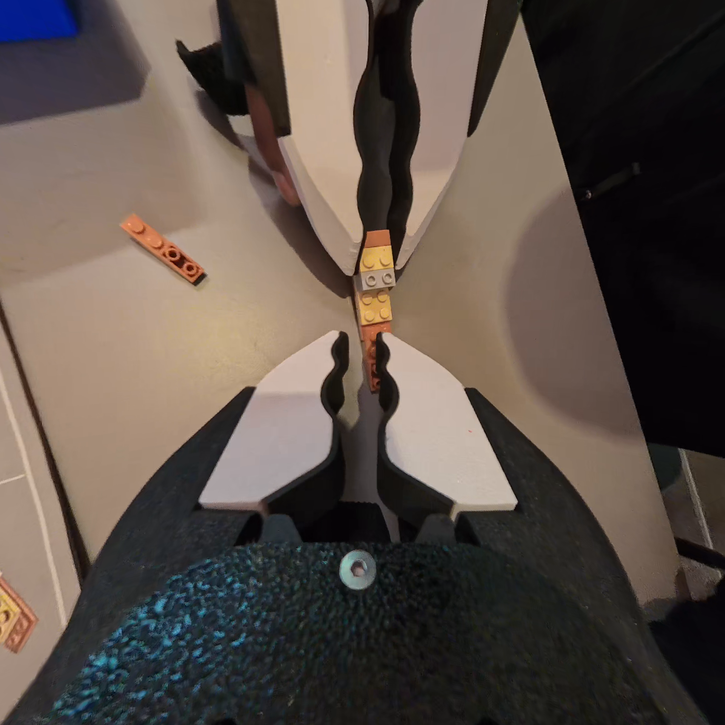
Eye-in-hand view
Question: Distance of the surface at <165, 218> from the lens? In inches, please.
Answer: Estimated at 5.4 inches.

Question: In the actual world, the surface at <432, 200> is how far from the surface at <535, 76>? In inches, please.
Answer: Approximately 7.5 inches.

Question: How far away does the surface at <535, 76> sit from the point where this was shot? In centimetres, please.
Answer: 21.6 centimetres, roughly.

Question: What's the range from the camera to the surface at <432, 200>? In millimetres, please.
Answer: I'd say 123 millimetres.

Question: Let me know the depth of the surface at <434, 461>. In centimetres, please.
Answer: Approximately 7.1 centimetres.

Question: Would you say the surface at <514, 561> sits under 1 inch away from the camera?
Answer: No.

